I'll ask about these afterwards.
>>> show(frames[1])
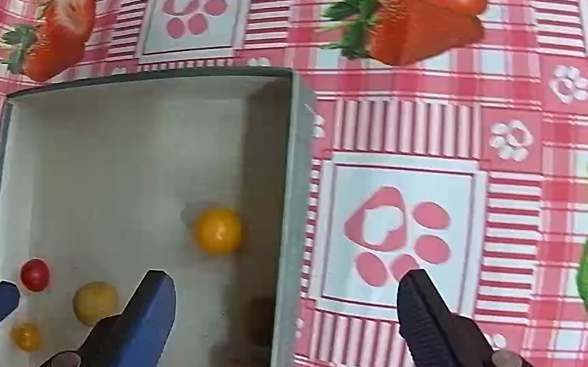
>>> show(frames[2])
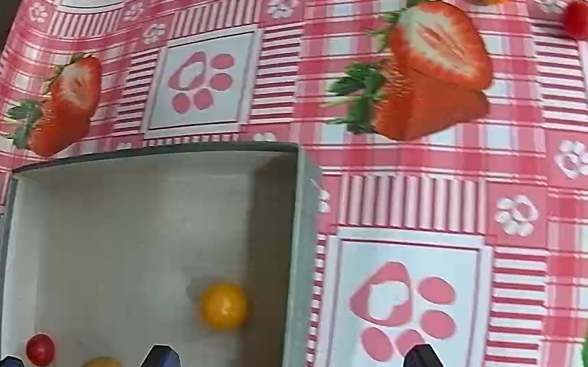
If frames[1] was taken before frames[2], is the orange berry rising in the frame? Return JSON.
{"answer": "no"}

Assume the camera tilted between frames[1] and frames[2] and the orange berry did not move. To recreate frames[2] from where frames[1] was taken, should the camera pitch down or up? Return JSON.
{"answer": "up"}

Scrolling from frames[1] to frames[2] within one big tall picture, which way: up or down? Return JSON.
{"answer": "up"}

